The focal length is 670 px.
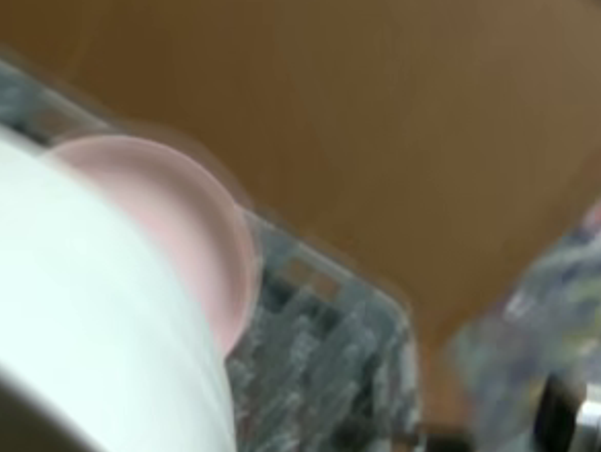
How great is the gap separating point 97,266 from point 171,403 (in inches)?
0.78

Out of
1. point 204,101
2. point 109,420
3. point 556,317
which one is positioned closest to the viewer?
point 109,420

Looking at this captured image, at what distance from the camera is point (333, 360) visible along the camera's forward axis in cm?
66.3

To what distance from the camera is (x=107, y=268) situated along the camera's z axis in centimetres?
8.3

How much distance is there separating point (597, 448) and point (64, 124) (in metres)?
0.532

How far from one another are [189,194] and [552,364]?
639 mm

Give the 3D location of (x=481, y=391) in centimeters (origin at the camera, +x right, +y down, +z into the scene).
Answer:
(24.6, 22.9, 93.1)

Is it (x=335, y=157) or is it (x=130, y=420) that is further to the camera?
(x=335, y=157)

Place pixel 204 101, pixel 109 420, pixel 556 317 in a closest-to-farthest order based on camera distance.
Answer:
1. pixel 109 420
2. pixel 204 101
3. pixel 556 317

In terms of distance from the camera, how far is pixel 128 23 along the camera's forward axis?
2.562 ft

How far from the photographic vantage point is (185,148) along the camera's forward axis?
32.81 inches

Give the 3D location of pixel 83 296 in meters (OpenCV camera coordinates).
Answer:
(-0.025, 0.008, 0.073)

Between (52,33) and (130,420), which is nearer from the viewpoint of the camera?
(130,420)

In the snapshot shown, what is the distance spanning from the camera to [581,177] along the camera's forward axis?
2.579 ft

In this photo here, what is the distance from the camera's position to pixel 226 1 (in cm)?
75.8

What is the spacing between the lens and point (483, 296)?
0.863 m

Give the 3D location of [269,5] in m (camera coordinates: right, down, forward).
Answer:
(-0.037, -0.242, 0.754)

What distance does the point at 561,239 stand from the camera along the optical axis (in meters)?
0.820

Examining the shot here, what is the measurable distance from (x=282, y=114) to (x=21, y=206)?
733mm

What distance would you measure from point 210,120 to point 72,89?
0.583 feet

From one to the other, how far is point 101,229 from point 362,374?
588 mm

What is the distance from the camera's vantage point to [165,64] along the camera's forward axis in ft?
2.605

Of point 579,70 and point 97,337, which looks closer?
point 97,337
